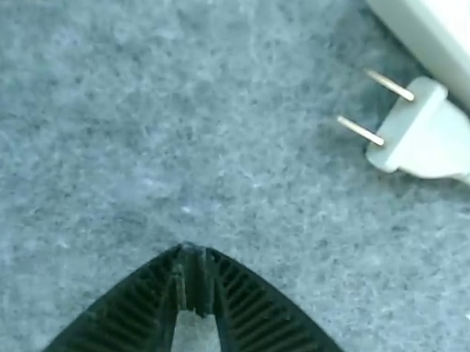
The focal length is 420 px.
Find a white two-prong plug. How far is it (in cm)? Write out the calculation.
Pixel: (426, 139)
Edge pixels: (421, 177), (443, 85)
Size in pixels = sqrt((443 - 421)**2 + (177 - 85)**2) = 95 px
True size ~ 2.3 cm
Distance = focal length * true size / size in pixels = 420 * 2.3 / 95 = 10.2 cm
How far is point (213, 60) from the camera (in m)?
0.106
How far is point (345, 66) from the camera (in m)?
0.108
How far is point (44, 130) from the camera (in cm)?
11.0
